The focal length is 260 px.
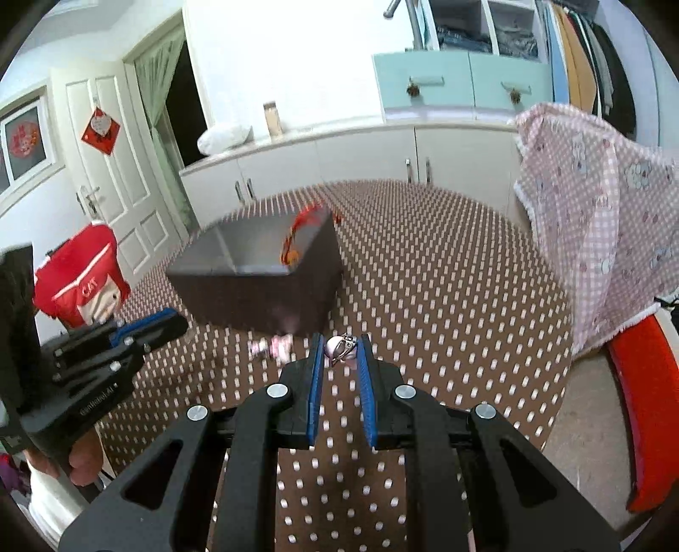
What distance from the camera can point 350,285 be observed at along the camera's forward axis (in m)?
0.245

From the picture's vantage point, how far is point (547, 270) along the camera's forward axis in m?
0.200

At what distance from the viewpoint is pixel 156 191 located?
1.735 metres

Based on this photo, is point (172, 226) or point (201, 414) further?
point (172, 226)

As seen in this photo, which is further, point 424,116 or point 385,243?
point 424,116

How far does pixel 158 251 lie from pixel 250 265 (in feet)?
6.636

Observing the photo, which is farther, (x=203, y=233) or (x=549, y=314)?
(x=203, y=233)

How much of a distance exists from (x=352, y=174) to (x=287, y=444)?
99.5cm

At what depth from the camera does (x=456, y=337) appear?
0.573ft

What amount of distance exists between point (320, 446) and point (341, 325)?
0.322 ft

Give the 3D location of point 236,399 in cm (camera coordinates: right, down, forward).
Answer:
(-7.5, 8.9, 16.5)

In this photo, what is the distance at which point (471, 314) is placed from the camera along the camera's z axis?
0.616ft

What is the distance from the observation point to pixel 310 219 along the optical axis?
23.3 centimetres

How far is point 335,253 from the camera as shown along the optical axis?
0.767 ft

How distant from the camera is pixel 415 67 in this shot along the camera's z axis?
0.705 meters

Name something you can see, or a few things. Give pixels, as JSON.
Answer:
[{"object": "pink checked cloth", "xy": [594, 212]}, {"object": "red bag", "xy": [80, 280]}]

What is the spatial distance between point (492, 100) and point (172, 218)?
2.420 m

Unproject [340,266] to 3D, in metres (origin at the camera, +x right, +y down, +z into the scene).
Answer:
(0.002, -0.010, 0.253)
